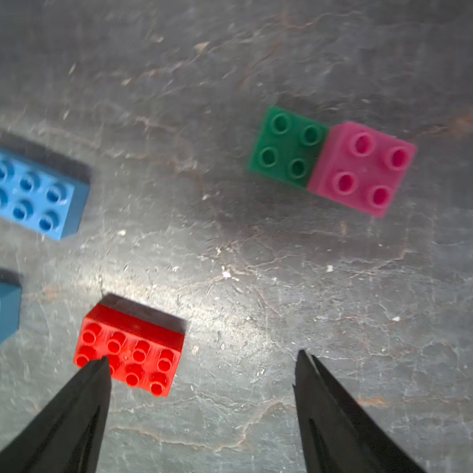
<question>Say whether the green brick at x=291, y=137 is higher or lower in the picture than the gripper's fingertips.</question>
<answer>higher</answer>
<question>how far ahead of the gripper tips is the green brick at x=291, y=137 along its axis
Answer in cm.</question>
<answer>about 8.1cm</answer>
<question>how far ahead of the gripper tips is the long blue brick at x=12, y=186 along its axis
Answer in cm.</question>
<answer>about 8.4cm</answer>
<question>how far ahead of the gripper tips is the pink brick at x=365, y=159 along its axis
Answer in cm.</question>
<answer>about 5.7cm</answer>
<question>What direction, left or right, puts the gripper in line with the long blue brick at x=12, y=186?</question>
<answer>left</answer>
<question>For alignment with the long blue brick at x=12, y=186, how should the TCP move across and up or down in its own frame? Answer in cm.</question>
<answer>11.2cm left / 4.0cm up</answer>
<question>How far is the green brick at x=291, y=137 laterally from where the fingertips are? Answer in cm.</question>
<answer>4.3cm right</answer>
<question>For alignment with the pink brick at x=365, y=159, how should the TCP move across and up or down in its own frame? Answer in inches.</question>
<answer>2.7in right / 2.4in up</answer>
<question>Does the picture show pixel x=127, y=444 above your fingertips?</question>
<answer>no</answer>
